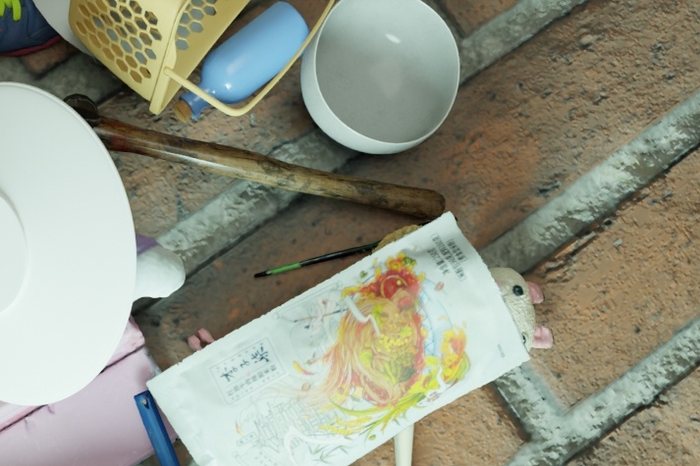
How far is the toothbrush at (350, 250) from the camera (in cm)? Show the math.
Edges: (253, 277), (425, 224)
Real span across the line of sight ~ 15.6 cm
Span in the image = sqrt((425 - 253)**2 + (277 - 224)**2) = 180 px
Focal length ~ 900 px
Depth = focal length * real span / span in the image = 900 * 15.6 / 180 = 78.0 cm
